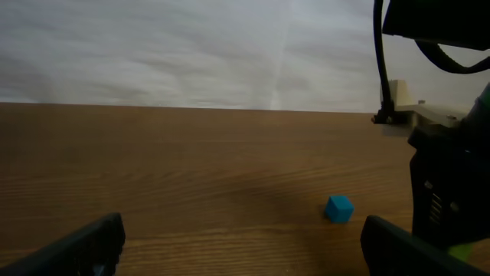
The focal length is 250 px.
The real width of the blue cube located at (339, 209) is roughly 3.8 cm.
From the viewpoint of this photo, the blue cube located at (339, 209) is 33.7 cm away.
